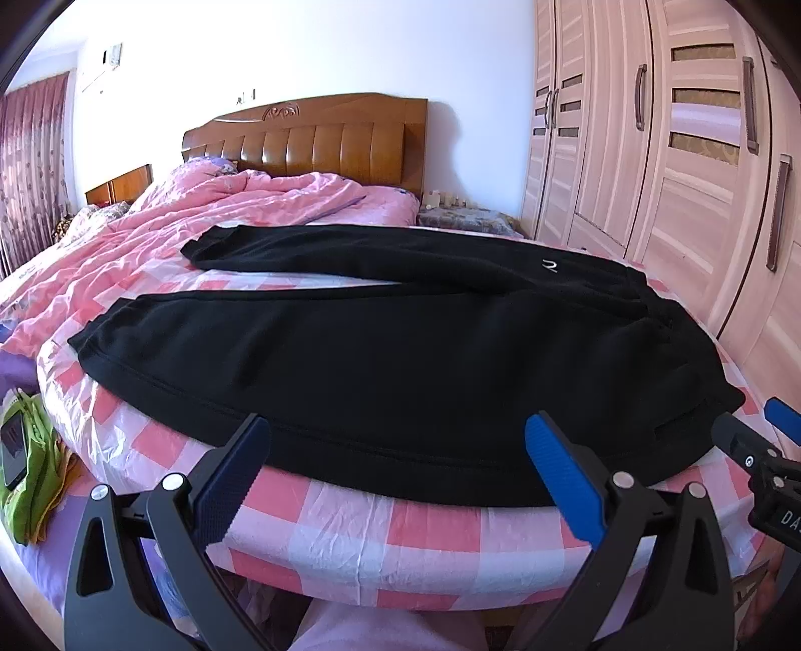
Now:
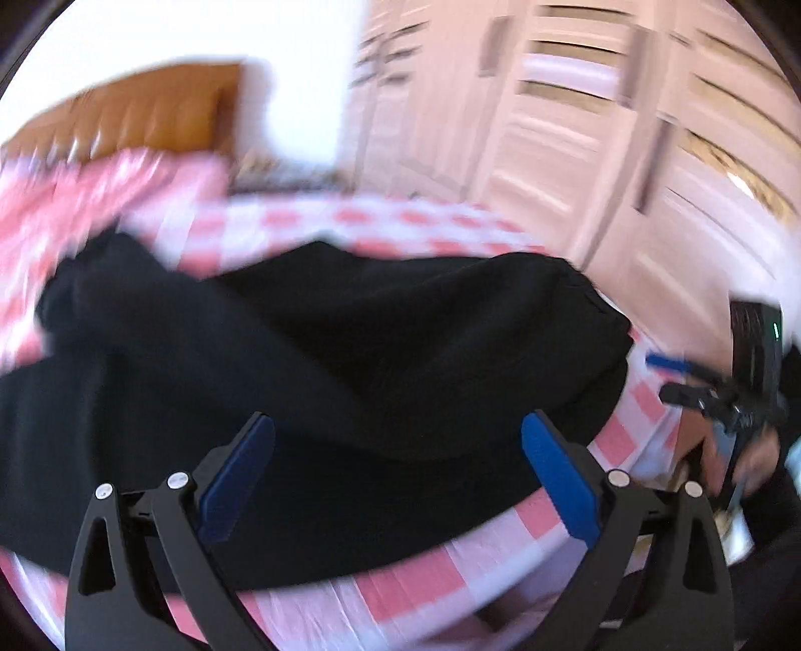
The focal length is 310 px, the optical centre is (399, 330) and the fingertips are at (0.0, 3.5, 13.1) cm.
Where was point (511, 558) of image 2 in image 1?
[532, 552]
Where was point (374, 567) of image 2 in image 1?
[414, 500]
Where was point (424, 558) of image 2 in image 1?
[459, 513]
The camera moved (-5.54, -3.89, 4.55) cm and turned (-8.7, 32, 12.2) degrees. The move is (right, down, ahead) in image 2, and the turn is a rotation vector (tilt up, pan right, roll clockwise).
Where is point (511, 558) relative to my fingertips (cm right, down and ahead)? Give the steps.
Match in image 1: (532, 552)
Lens distortion: too large to triangulate
Depth ≈ 14.1 cm
Right of the camera ≈ 6.8 cm
Down from the camera ≈ 13.9 cm
From the fingertips = (right, down, depth) − fingertips = (6.8, 13.9, 14.1) − (0.0, 3.5, 13.1) = (6.8, 10.4, 1.0) cm
Between the fingers? no
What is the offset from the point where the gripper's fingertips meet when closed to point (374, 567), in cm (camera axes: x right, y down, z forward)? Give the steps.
Match in image 1: (414, 500)
Lens distortion: too large to triangulate
Depth ≈ 12.7 cm
Right of the camera ≈ -1.3 cm
Down from the camera ≈ 12.5 cm
From the fingertips = (right, down, depth) − fingertips = (-1.3, 12.5, 12.7) − (0.0, 3.5, 13.1) = (-1.3, 9.0, -0.4) cm
Between the fingers? no
